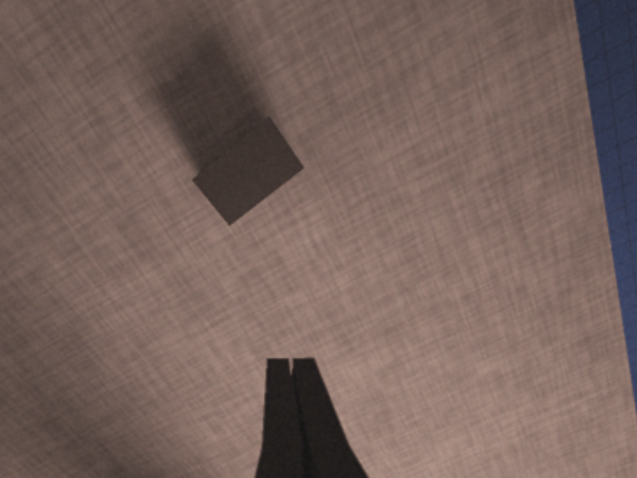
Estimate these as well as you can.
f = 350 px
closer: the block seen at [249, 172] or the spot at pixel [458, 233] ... The block seen at [249, 172]
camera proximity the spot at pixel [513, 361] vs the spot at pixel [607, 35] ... The spot at pixel [513, 361]
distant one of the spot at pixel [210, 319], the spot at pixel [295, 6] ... The spot at pixel [210, 319]
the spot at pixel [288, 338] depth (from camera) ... 27 cm
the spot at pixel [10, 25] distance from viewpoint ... 18 cm
